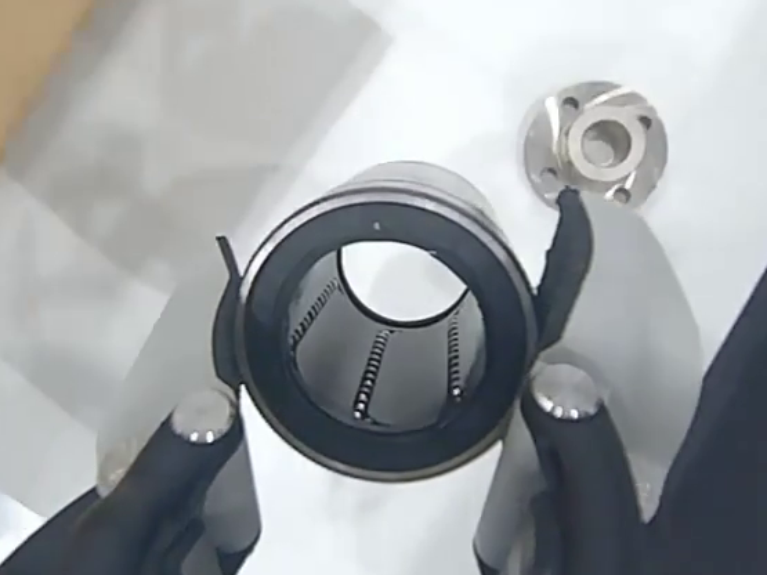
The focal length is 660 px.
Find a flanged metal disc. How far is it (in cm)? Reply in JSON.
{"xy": [597, 145], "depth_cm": 26.0}
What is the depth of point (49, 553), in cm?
7.8
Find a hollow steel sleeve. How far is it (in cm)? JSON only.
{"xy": [371, 372], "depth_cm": 12.0}
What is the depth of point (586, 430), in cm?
7.6
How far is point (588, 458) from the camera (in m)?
0.07
